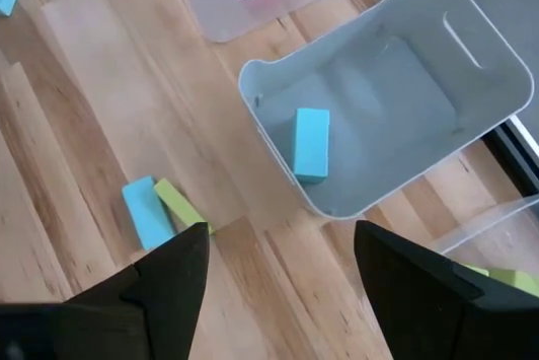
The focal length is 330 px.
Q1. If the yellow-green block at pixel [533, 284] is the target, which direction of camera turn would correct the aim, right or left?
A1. right

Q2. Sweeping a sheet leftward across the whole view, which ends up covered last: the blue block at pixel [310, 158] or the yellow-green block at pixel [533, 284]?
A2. the blue block

